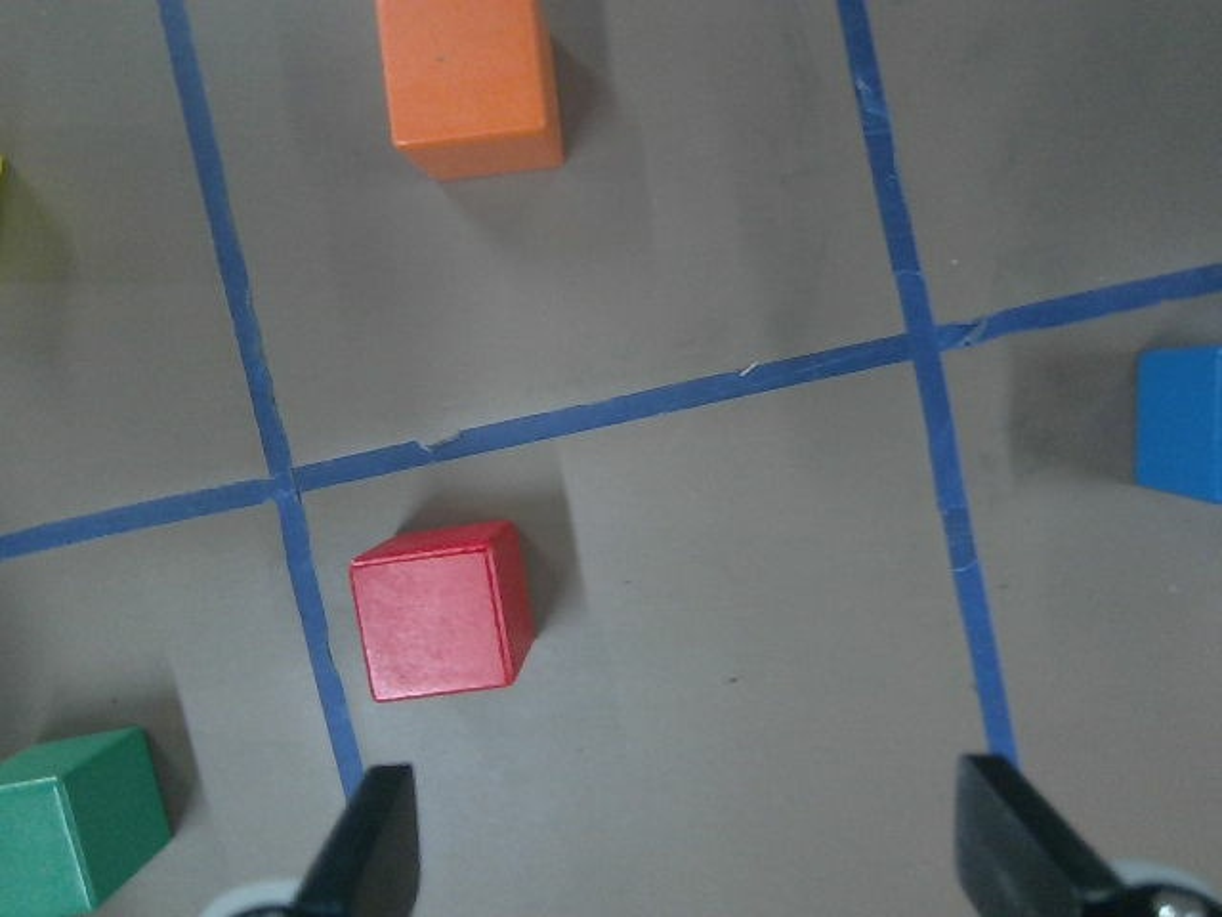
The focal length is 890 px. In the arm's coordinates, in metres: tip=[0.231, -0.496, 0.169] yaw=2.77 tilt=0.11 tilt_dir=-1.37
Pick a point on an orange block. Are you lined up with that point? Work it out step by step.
Orange block: at (468, 67)
Spot straight below the gripper: (676, 601)
Error right in the image ≈ -0.060 m
Error up in the image ≈ 0.177 m
Image right, in the arm's axes = (cos(yaw), sin(yaw)) = (cos(2.77), sin(2.77)) = (-0.932, 0.363)
Image up, in the arm's axes = (-sin(yaw), cos(yaw)) = (-0.363, -0.932)
Move = error right · image right + error up · image up = -0.060 · (-0.932, 0.363) + 0.177 · (-0.363, -0.932) = (-0.008, -0.187) m
Target = tip + move = (0.231, -0.496) + (-0.008, -0.187) = (0.223, -0.683) m
Distance to move = √((-0.008)² + (-0.187)²) = 0.187 m
Lined up (within 0.02 m)? 0.187 ≥ 0.02, so no
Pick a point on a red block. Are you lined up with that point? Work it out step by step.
Red block: at (443, 606)
Spot straight below the gripper: (676, 601)
Error right in the image ≈ -0.075 m
Error up in the image ≈ 0.008 m
Image right, in the arm's axes = (cos(yaw), sin(yaw)) = (cos(2.77), sin(2.77)) = (-0.932, 0.363)
Image up, in the arm's axes = (-sin(yaw), cos(yaw)) = (-0.363, -0.932)
Move = error right · image right + error up · image up = -0.075 · (-0.932, 0.363) + 0.008 · (-0.363, -0.932) = (0.067, -0.035) m
Target = tip + move = (0.231, -0.496) + (0.067, -0.035) = (0.298, -0.531) m
Distance to move = √(0.067² + (-0.035)²) = 0.076 m
Lined up (within 0.02 m)? 0.076 ≥ 0.02, so no
